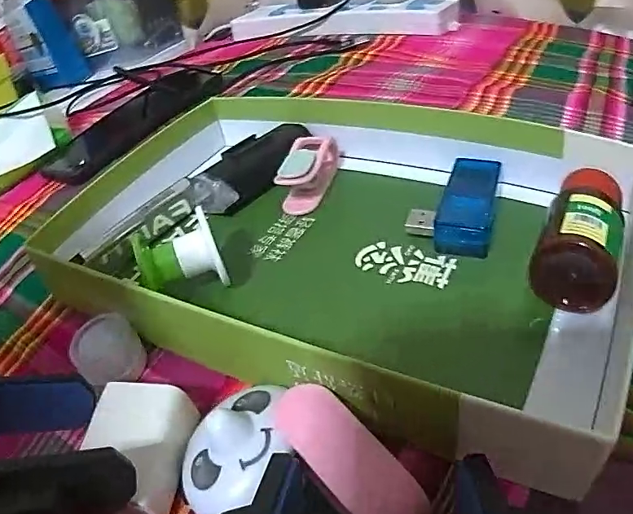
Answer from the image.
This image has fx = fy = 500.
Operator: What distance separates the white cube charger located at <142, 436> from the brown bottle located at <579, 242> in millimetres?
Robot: 146 mm.
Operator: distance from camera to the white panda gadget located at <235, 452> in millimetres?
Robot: 120 mm.
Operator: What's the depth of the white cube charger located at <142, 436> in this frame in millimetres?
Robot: 133 mm.
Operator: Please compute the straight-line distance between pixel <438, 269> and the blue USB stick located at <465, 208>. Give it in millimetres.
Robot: 27 mm.
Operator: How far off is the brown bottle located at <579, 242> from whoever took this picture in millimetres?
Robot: 143 mm.
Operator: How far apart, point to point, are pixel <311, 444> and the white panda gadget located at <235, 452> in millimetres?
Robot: 20 mm.
